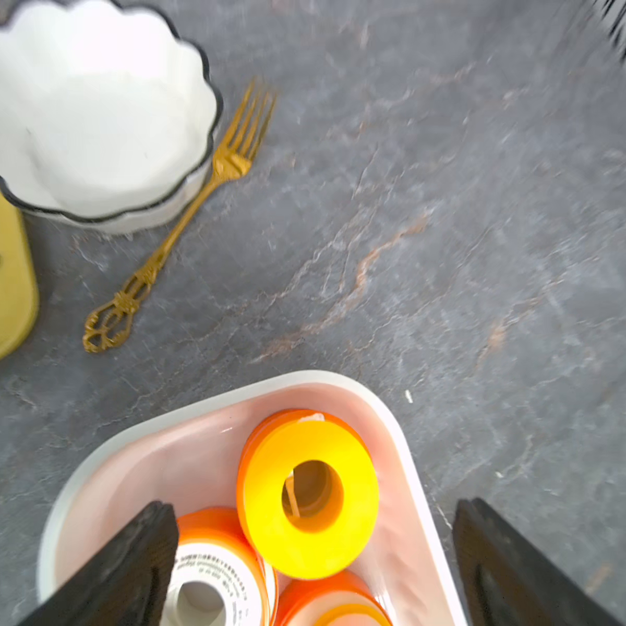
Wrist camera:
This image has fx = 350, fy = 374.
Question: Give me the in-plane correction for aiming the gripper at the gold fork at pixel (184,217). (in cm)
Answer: left by 8.7, then up by 3.7

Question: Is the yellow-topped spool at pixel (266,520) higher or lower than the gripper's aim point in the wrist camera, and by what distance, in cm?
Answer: down by 5.0

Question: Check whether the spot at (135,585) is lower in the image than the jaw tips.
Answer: yes

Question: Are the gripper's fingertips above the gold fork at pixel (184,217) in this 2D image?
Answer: no

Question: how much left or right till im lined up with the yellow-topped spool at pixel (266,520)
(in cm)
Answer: left by 2.0

